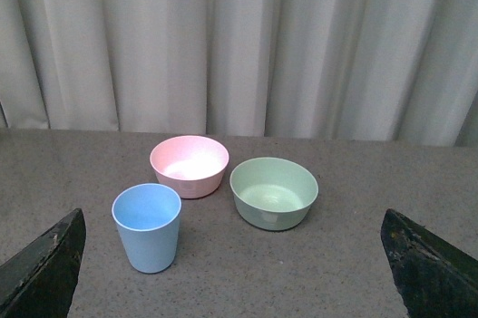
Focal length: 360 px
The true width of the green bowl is 5 inches.
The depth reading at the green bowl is 21 inches.
